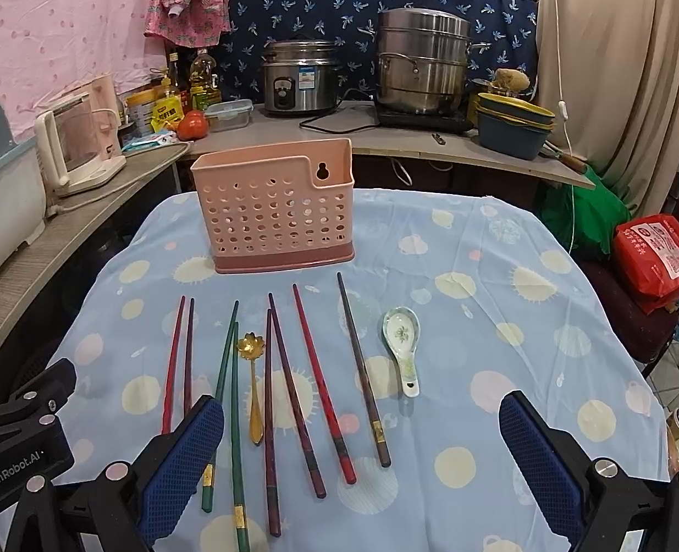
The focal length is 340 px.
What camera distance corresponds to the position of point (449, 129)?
0.892 metres

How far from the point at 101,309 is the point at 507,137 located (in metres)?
0.927

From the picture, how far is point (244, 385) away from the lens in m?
0.297

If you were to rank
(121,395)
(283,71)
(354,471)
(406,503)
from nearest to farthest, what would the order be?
(406,503) → (354,471) → (121,395) → (283,71)

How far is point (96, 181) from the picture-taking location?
570mm

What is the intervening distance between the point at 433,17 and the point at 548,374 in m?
0.889

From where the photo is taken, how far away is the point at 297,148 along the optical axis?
40.3 cm

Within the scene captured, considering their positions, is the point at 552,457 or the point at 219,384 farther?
the point at 219,384

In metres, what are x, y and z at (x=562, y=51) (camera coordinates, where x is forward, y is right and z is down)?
(0.785, 0.731, -0.793)

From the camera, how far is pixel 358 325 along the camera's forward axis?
0.353 m

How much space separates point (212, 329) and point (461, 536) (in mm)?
312

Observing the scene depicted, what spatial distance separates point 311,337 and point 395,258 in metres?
0.167

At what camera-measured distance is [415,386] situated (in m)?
0.285

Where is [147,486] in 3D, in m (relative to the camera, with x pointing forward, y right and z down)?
(0.060, -0.047, 0.048)

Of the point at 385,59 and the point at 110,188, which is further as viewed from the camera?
the point at 385,59

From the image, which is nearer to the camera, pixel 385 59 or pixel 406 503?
pixel 406 503

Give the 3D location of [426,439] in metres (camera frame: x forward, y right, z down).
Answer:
(0.247, 0.070, 0.132)

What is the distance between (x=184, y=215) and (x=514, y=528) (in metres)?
0.619

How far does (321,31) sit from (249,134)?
576 millimetres

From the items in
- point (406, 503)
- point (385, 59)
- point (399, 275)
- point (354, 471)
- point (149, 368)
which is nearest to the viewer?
point (406, 503)

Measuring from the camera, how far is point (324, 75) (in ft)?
3.090

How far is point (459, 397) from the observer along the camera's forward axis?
0.276 meters

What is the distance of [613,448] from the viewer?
20.6cm
